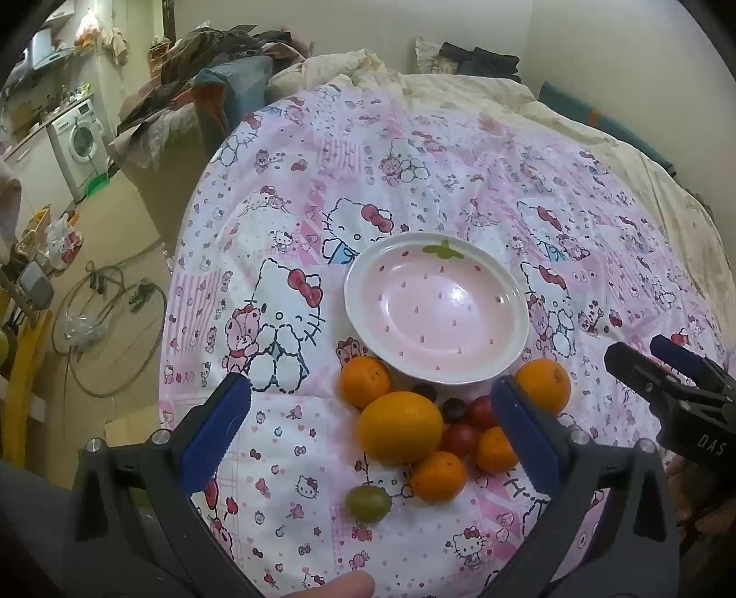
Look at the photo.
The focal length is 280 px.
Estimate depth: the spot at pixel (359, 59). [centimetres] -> 76.4 centimetres
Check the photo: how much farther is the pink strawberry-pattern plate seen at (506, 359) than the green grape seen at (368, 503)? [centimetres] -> 8.3 centimetres
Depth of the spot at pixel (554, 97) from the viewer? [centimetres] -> 98.2 centimetres
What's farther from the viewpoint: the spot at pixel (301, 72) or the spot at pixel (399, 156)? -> the spot at pixel (301, 72)
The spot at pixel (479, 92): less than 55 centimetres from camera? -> no
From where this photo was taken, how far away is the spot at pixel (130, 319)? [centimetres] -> 76.5 centimetres
